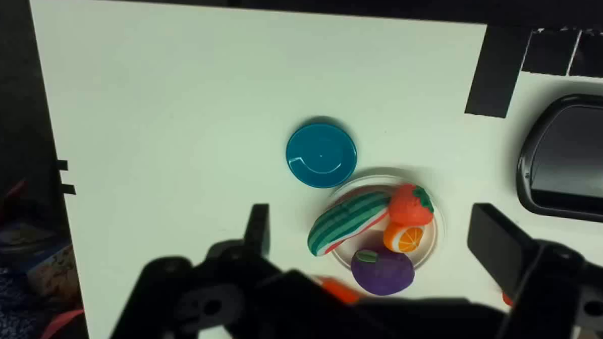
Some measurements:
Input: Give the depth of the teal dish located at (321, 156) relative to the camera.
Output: approx. 20.7in
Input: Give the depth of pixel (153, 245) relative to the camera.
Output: approx. 25.0in
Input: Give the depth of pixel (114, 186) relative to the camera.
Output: approx. 23.7in
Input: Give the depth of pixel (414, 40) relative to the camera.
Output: approx. 18.1in
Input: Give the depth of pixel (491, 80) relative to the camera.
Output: approx. 18.3in
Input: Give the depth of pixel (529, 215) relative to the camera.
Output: approx. 20.5in
